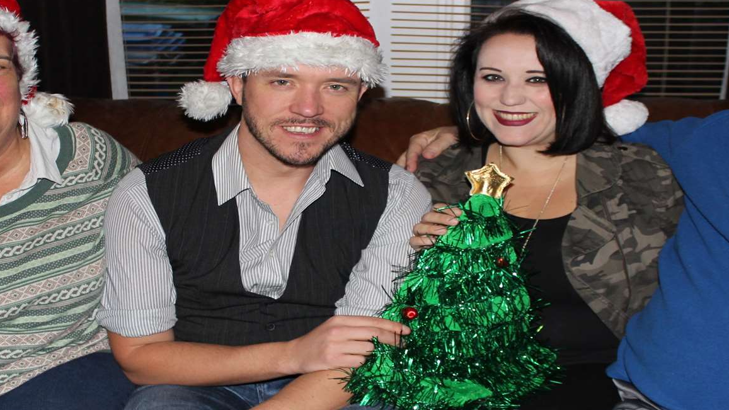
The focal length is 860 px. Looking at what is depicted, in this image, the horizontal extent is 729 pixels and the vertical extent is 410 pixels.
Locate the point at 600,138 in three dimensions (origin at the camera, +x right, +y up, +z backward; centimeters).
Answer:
(54, 15, -197)

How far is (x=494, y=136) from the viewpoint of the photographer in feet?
6.61

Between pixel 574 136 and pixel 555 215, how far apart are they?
0.59 feet

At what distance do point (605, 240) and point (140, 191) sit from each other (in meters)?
0.98

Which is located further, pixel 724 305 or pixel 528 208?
pixel 528 208

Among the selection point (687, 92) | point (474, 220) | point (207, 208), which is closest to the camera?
point (474, 220)

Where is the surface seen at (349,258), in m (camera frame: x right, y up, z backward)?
(-0.03, -0.11, -1.81)

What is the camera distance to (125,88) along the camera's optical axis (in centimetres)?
388

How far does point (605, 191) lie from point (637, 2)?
6.76 feet

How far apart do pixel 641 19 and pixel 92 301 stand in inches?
109

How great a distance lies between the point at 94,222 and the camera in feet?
5.99

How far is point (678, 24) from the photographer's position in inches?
144

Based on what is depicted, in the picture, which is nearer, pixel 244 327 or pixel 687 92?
pixel 244 327

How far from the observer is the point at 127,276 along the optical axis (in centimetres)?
171

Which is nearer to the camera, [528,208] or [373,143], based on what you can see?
[528,208]

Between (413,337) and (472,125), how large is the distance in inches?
28.3

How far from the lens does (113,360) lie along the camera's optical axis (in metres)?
1.85

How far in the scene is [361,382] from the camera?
1.55 metres

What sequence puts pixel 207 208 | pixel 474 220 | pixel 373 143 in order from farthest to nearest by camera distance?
pixel 373 143 → pixel 207 208 → pixel 474 220

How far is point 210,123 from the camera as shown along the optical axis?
8.39ft

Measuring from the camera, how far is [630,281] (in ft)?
6.02

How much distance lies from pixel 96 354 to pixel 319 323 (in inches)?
19.4

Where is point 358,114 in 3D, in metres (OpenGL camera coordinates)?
(-0.02, 0.27, -2.58)
